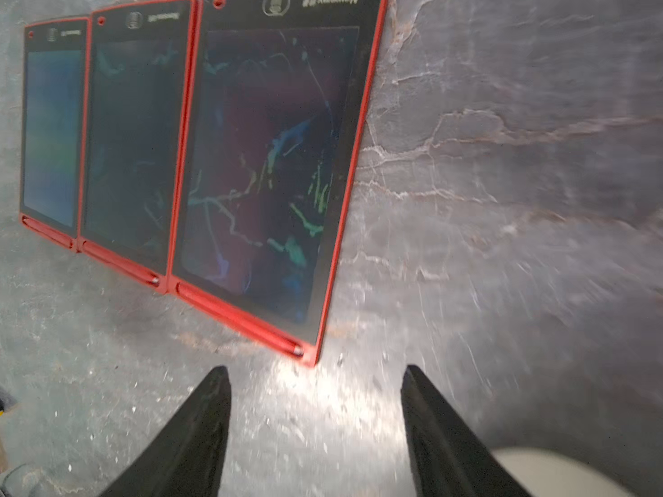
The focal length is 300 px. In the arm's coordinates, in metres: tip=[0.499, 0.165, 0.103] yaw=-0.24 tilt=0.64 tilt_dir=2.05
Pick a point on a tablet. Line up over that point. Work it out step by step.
Tablet: at (286, 47)
Spot straight below the gripper: (387, 315)
Error right in the image ≈ -0.064 m
Error up in the image ≈ 0.154 m
Image right, in the arm's axes = (cos(yaw), sin(yaw)) = (cos(-0.24), sin(-0.24)) = (0.971, -0.238)
Image up, in the arm's axes = (-sin(yaw), cos(yaw)) = (0.238, 0.971)
Move = error right × image right + error up × image up = -0.064 × (0.971, -0.238) + 0.154 × (0.238, 0.971) = (-0.025, 0.165) m
New position = tip + move = (0.499, 0.165) + (-0.025, 0.165) = (0.474, 0.330) m
Distance to move = √((-0.025)² + 0.165²) = 0.167 m
Already lined up (within 0.02 m)? 0.167 ≥ 0.02, so no
